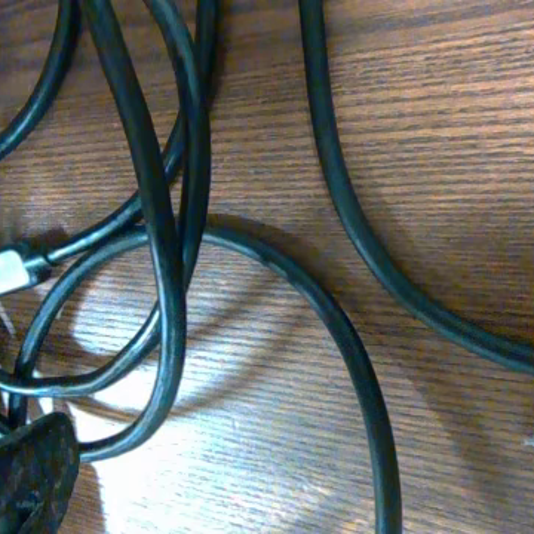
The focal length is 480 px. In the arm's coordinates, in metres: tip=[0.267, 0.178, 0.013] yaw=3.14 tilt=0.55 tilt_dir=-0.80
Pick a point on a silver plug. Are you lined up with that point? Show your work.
Silver plug: at (5, 267)
Spot straight below the gripper: (354, 404)
Gap right in the picture ≈ -0.117 m
Gap up in the picture ≈ 0.031 m
Picture right, in the arm's axes = (cos(yaw), sin(yaw)) = (cos(3.14), sin(3.14)) = (-1.000, 0.002)
Picture up, in the arm's axes = (-sin(yaw), cos(yaw)) = (-0.002, -1.000)
Move = gap right × picture right + gap up × picture up = -0.117 × (-1.000, 0.002) + 0.031 × (-0.002, -1.000) = (0.117, -0.031) m
New position = tip + move = (0.267, 0.178) + (0.117, -0.031) = (0.384, 0.147) m
Distance to move = √(0.117² + (-0.031)²) = 0.121 m
Lined up (within 0.02 m)? 0.121 ≥ 0.02, so no
